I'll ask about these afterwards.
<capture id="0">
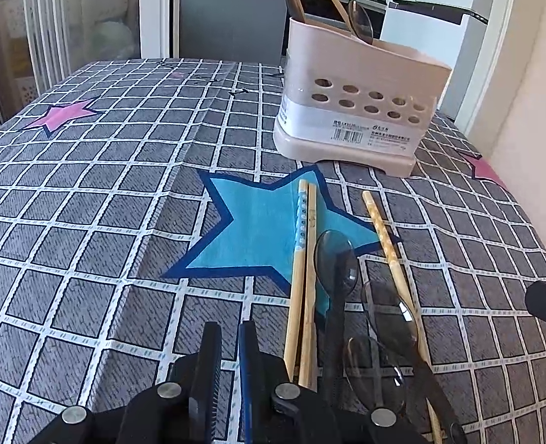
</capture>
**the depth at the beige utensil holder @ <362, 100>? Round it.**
25 cm

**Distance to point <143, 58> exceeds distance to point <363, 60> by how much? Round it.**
34 cm

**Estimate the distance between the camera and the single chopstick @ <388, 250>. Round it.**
22 cm

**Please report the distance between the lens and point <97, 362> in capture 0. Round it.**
13 cm

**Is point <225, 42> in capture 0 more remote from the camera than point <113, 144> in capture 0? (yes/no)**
yes

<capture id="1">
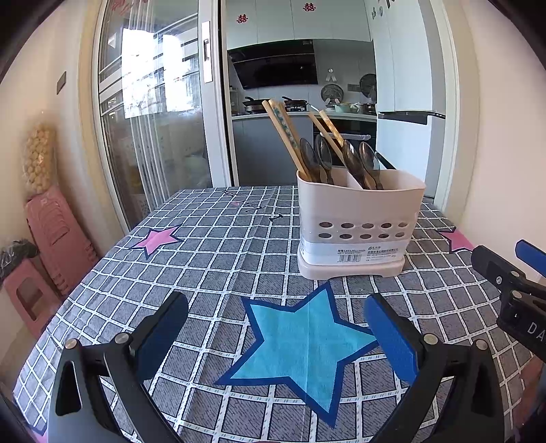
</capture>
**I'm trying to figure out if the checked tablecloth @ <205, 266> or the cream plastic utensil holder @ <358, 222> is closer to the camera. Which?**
the cream plastic utensil holder

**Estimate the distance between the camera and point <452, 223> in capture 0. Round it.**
27 cm

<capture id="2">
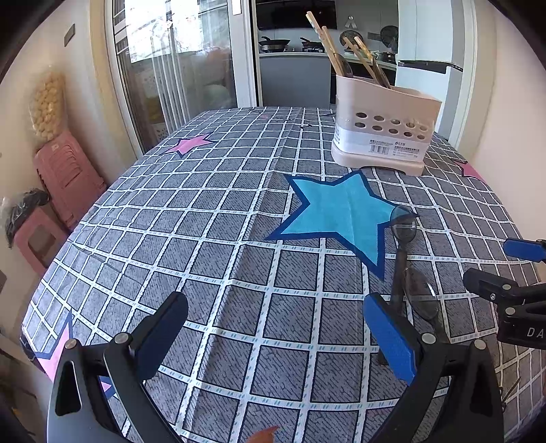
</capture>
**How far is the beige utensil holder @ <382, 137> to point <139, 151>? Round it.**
110 cm

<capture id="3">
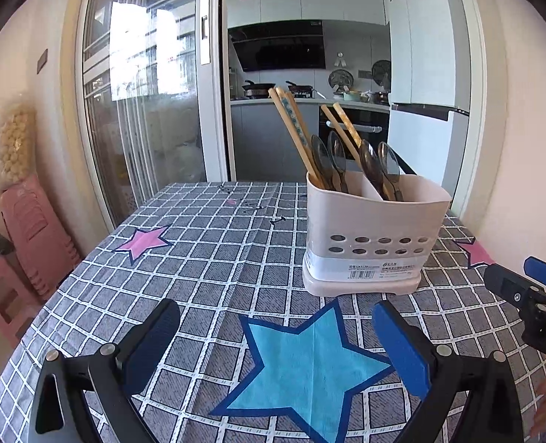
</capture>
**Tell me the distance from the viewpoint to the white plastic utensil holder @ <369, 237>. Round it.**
21 cm

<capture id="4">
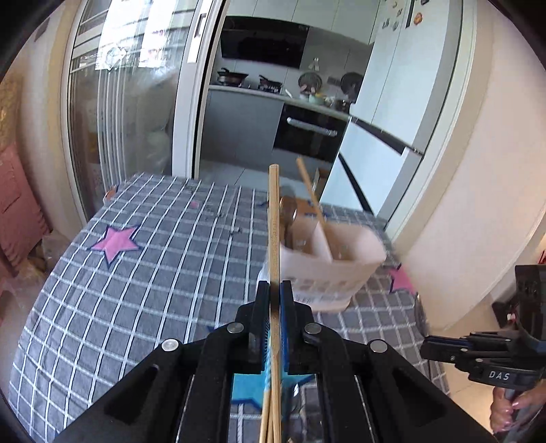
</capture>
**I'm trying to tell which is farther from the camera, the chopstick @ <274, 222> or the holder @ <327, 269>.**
the holder

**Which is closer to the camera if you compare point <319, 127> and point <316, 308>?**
point <316, 308>

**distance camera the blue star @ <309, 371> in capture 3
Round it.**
17 cm

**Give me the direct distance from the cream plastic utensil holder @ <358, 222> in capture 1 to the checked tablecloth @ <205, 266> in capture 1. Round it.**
22 cm

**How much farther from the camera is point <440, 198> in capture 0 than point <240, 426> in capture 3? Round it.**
17 cm

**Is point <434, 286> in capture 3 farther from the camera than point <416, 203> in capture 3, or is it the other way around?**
point <434, 286> in capture 3

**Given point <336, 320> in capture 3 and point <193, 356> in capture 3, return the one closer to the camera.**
point <193, 356> in capture 3

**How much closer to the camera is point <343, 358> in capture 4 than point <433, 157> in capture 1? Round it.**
42 cm

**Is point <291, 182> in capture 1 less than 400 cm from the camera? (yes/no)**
yes

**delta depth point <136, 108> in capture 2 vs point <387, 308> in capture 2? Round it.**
63 cm

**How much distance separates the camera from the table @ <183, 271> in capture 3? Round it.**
30 cm

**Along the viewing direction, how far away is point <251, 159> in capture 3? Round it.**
208 cm

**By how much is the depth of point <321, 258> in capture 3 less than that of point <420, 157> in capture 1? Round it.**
32 cm

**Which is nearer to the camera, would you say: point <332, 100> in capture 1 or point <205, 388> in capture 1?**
point <205, 388> in capture 1

